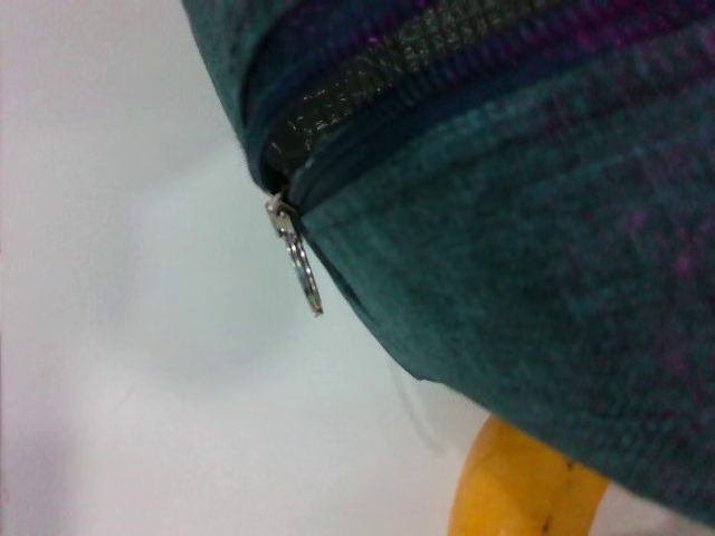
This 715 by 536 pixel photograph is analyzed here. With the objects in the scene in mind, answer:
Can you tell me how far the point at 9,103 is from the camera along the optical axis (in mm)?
244

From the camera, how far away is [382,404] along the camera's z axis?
0.22 meters

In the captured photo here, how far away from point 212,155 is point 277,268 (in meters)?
0.05

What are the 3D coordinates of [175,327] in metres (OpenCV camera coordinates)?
(-0.064, 0.020, 0.230)

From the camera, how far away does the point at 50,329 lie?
233mm

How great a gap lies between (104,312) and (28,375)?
3.3 centimetres

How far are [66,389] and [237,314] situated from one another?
6.2 centimetres

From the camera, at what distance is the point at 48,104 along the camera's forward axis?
243 mm

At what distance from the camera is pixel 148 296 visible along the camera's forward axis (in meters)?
0.23

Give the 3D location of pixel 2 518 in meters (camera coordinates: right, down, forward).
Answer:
(-0.119, 0.082, 0.224)

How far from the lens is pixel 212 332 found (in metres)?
0.23

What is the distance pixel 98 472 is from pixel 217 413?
43 mm

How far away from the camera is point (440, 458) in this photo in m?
0.22

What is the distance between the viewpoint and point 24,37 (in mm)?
248

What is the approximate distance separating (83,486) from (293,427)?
7.2cm

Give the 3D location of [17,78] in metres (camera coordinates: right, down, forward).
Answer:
(-0.125, -0.069, 0.245)

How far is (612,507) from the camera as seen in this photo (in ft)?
0.70

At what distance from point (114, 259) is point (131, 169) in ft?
0.11
